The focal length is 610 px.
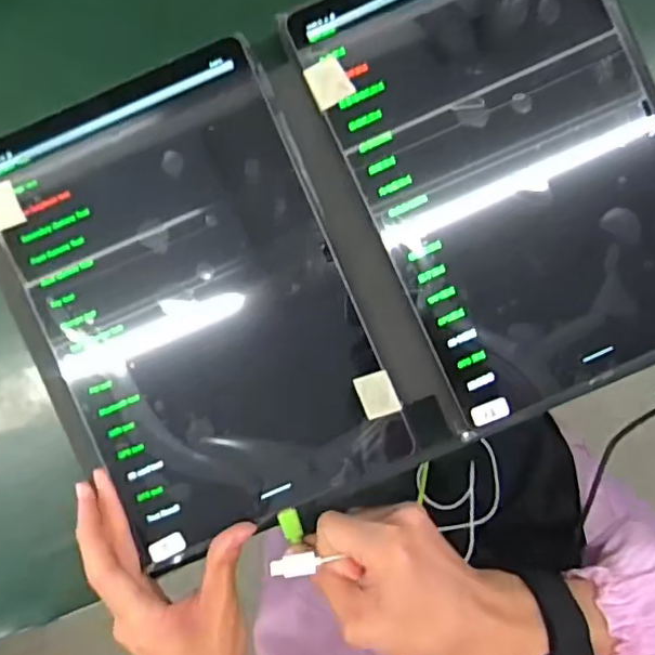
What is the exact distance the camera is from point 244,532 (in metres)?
0.339

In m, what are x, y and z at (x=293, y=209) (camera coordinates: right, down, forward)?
(-0.018, -0.066, 0.340)

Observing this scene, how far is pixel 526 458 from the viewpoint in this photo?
1.716ft

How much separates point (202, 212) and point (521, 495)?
35.5 centimetres

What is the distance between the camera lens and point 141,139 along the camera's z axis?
34.4 centimetres

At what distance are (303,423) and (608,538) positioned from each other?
214 mm

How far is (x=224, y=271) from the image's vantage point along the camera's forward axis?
34.4cm

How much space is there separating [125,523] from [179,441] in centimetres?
5.5

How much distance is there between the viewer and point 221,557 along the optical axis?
34.3 centimetres

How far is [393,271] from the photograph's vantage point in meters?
0.341

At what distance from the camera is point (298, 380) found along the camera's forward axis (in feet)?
1.128

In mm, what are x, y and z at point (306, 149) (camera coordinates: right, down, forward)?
(-11, -100, 346)

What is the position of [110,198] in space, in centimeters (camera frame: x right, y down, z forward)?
(-12.1, -7.2, 34.7)

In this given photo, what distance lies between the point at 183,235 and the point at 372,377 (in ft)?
0.433

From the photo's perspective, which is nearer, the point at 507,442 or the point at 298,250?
the point at 298,250

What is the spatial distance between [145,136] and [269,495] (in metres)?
0.212

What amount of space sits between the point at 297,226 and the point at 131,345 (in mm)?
115

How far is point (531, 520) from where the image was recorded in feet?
1.649

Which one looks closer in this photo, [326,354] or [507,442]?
[326,354]

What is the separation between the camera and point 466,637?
12.25 inches

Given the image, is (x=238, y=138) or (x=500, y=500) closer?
(x=238, y=138)
